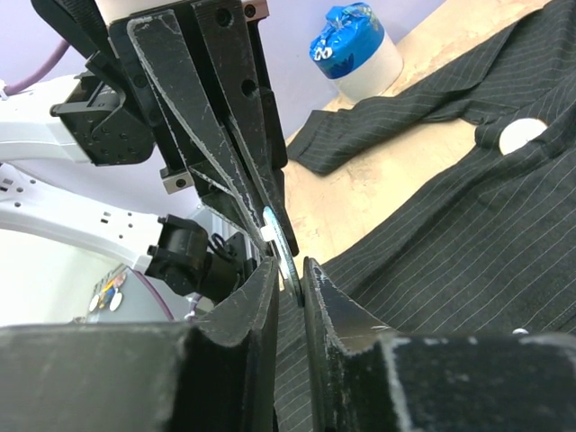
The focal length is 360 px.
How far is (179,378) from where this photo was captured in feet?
0.11

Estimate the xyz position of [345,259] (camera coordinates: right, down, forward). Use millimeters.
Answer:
(61, 46, 431)

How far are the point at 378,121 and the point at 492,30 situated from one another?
7.52 inches

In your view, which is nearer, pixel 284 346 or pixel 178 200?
pixel 284 346

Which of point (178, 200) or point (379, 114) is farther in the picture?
point (178, 200)

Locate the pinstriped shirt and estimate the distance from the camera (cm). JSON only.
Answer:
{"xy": [468, 234], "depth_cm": 34.4}

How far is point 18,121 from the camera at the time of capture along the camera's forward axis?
0.28 meters

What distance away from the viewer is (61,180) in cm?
68.3

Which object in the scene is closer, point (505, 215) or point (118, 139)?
point (118, 139)

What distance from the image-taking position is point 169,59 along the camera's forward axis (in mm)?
158

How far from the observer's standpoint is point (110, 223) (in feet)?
1.41

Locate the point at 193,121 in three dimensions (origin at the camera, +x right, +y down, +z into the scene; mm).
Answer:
(-47, -46, 162)

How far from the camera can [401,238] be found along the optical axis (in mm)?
379

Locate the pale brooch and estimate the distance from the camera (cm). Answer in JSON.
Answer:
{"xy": [281, 246], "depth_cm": 14.4}

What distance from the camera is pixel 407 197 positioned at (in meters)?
0.42

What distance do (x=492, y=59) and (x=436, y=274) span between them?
0.28 meters

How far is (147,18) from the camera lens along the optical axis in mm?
153

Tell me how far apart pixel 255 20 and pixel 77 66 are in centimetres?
54.3

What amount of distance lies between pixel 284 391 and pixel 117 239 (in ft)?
0.87
